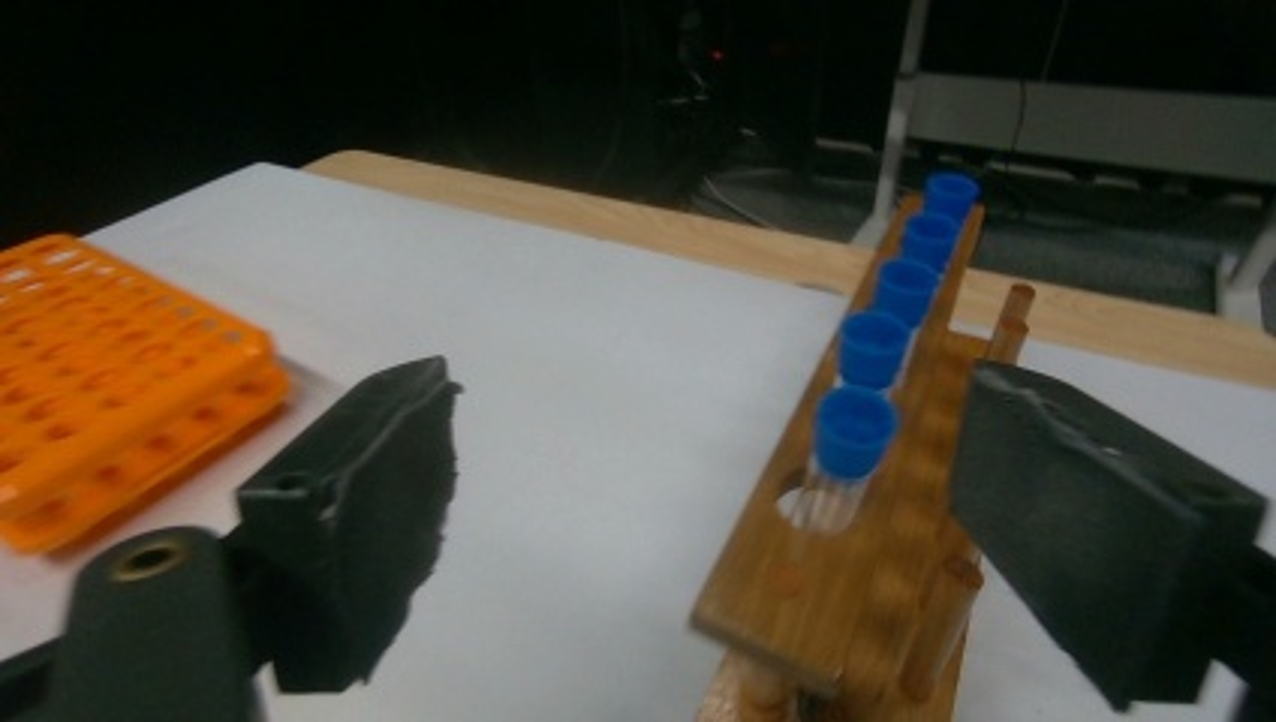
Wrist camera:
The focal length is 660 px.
Q1. how wide the blue cap at (856, 419) is?
A1. The width across the blue cap at (856, 419) works out to 1.5 cm.

Q2. Can you tell how far the blue cap at (856, 419) is from the camera?
A2. In camera coordinates, the blue cap at (856, 419) has a depth of 14.1 cm.

